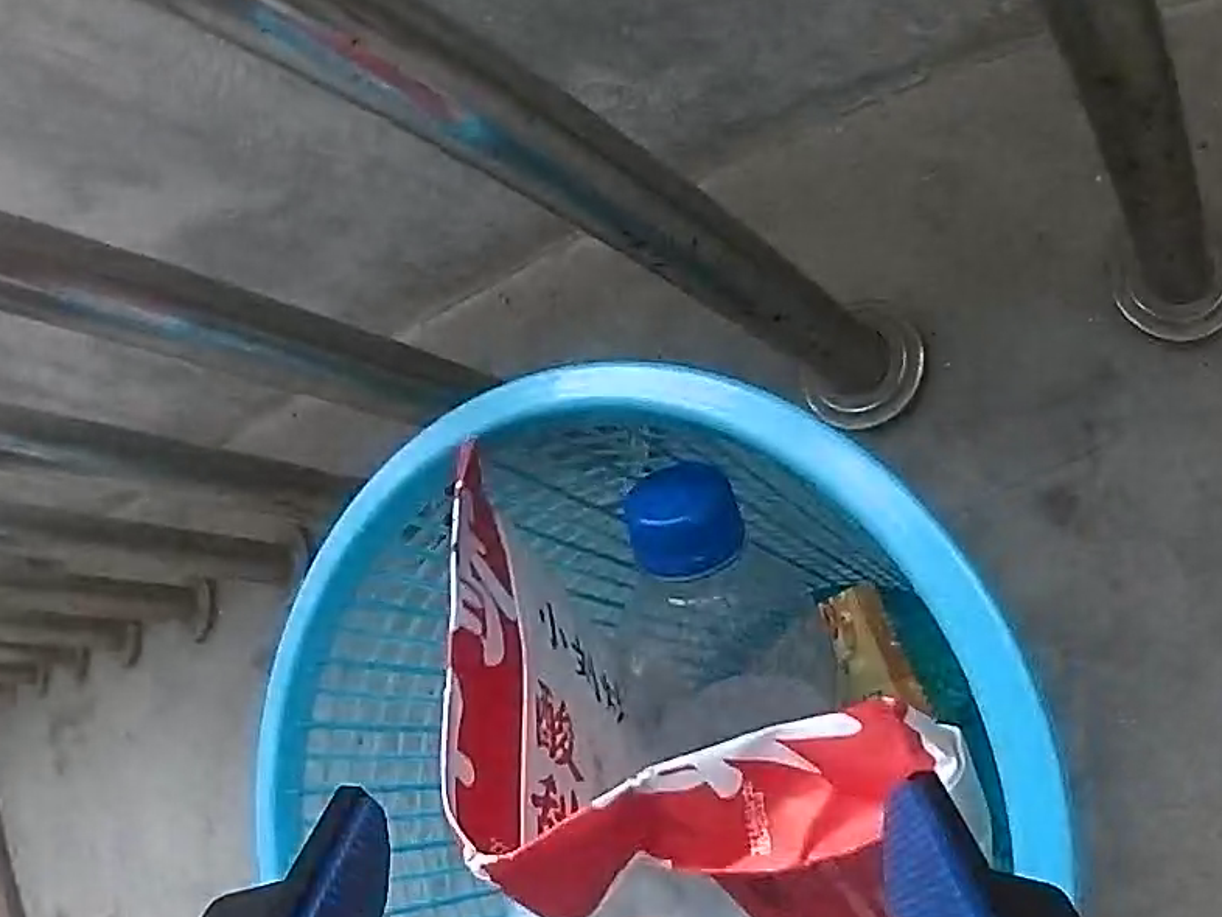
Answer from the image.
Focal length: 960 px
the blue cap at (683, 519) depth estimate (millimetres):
250
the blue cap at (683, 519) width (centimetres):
3.1
